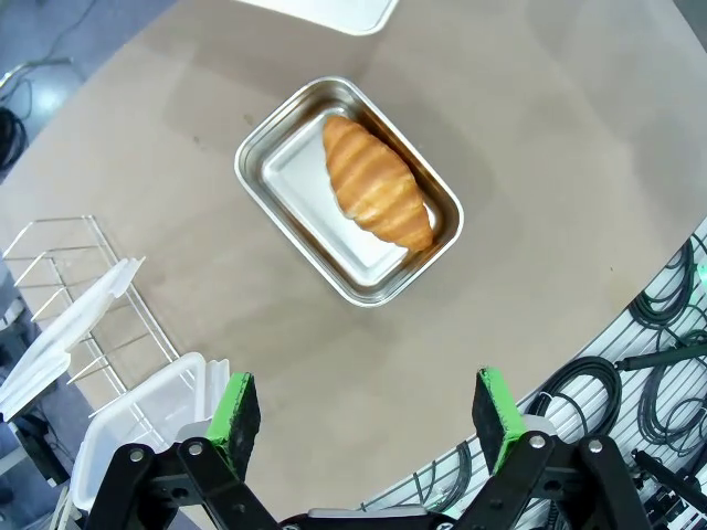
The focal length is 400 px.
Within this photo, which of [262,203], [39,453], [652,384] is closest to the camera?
[262,203]

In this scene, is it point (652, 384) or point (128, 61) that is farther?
point (652, 384)

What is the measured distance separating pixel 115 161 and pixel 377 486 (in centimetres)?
46.8

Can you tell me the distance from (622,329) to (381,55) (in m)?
0.533

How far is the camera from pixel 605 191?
0.376m

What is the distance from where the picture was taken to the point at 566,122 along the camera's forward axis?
14.56 inches

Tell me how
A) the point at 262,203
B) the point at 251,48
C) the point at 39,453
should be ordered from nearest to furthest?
the point at 262,203
the point at 251,48
the point at 39,453

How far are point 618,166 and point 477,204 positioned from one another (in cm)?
18.3

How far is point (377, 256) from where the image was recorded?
0.385 m

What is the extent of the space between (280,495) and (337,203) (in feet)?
1.109

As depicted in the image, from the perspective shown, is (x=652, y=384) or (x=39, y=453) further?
(x=39, y=453)

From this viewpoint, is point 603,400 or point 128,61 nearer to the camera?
point 128,61

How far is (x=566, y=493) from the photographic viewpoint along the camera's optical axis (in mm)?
87

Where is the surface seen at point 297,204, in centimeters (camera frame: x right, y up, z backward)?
(-5.4, 5.9, -38.1)

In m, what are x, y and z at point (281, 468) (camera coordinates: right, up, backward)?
(-0.082, -0.230, -0.409)

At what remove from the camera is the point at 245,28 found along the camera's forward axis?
36.4 cm

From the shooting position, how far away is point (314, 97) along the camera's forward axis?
0.342 meters

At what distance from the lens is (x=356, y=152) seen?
339 millimetres

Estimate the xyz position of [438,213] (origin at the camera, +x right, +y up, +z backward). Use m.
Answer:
(0.077, 0.048, -0.360)

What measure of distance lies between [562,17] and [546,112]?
13.3 centimetres

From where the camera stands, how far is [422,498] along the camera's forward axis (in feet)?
1.806

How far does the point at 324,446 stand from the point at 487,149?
0.355 m

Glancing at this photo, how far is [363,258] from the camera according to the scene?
15.15 inches
